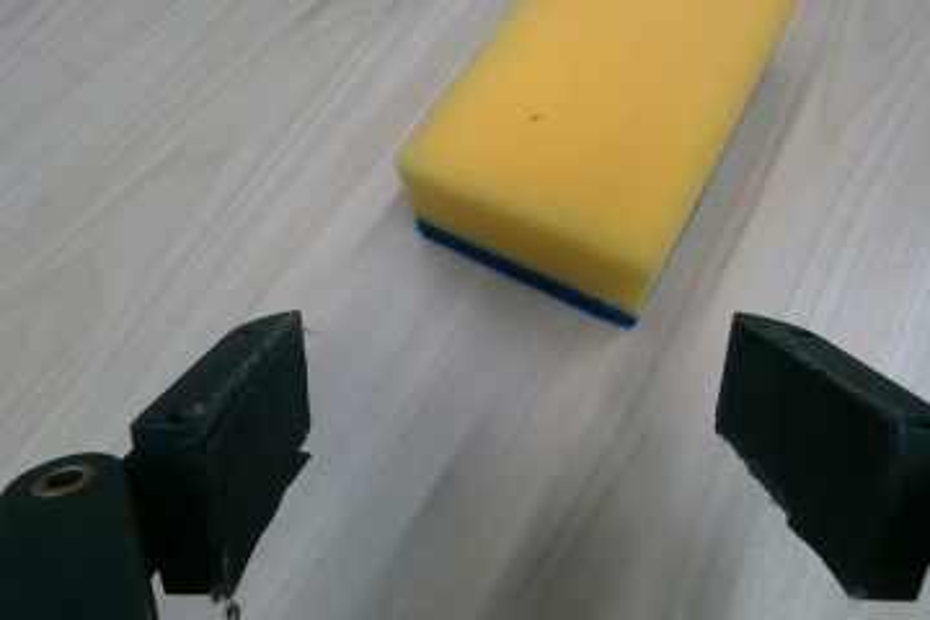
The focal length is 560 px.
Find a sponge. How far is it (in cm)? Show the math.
Position in the image: (590, 138)
Edges: (479, 53), (712, 169)
Size in the image = √((712 − 479)² + (169 − 53)²) = 260 px
Physical size ≈ 6.8 cm
Depth = focal length × physical size / size in the image = 560 × 6.8 / 260 = 14.6 cm
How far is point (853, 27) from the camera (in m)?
0.19
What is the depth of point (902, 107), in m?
0.17
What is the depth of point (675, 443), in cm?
13.8
